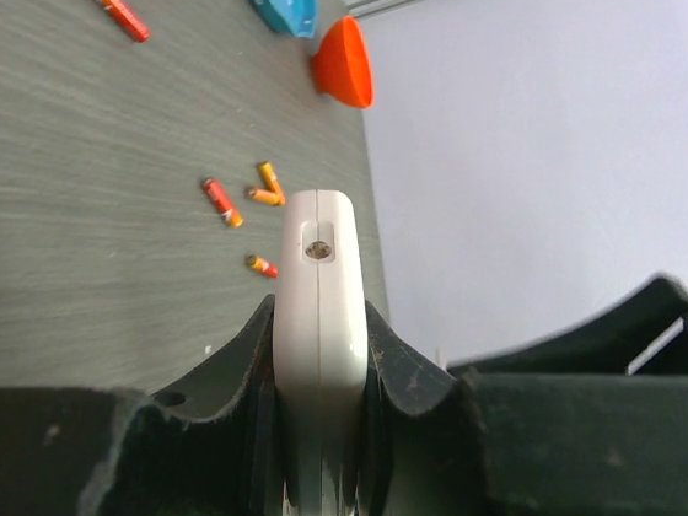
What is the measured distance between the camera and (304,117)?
0.547 meters

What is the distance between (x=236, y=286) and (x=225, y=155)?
102 mm

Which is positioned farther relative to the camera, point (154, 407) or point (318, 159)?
point (318, 159)

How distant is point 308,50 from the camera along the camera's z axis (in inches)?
23.52

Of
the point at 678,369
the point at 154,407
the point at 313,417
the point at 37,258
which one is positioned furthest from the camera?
the point at 678,369

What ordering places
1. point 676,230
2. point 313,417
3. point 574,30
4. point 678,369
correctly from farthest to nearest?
1. point 574,30
2. point 676,230
3. point 678,369
4. point 313,417

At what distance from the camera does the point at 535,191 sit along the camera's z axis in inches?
30.73

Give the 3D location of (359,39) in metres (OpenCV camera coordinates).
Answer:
(0.020, -0.287, 0.628)

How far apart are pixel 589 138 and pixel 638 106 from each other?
83 mm

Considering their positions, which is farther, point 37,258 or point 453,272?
point 453,272

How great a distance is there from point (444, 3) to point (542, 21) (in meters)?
0.169

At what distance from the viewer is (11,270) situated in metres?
0.192

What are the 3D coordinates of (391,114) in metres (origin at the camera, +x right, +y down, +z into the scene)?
(0.083, -0.254, 0.854)

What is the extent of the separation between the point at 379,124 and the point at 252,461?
0.827m

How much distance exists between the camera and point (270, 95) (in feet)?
1.535

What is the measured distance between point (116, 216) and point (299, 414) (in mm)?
206

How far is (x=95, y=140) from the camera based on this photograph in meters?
0.244

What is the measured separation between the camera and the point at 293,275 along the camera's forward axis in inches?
3.69

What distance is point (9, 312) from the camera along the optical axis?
0.188 metres

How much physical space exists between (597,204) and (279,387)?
31.04 inches

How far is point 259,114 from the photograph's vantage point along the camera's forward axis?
17.20 inches

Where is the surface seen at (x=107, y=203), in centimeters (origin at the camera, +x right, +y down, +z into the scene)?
(-12.3, -2.9, 24.6)
